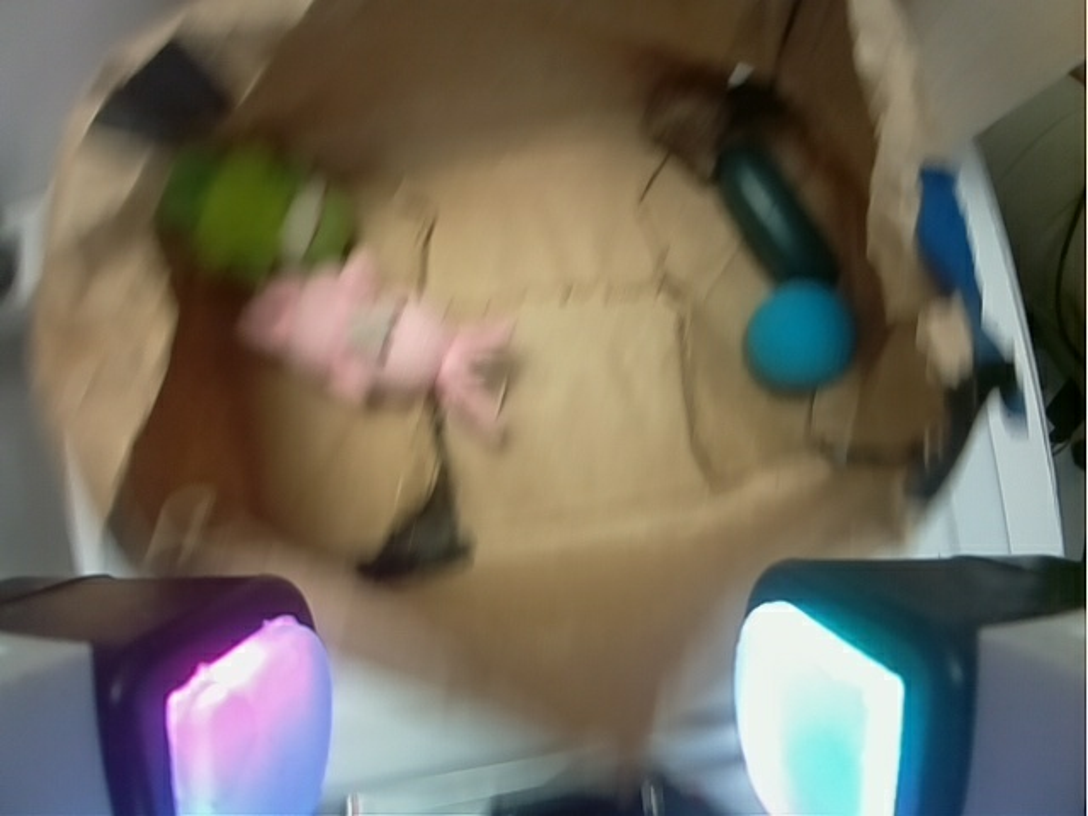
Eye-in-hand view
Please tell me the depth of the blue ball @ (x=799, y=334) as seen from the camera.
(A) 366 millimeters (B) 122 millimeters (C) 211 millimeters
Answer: (C)
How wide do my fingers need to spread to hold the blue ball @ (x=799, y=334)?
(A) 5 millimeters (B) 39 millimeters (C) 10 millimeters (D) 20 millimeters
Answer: (B)
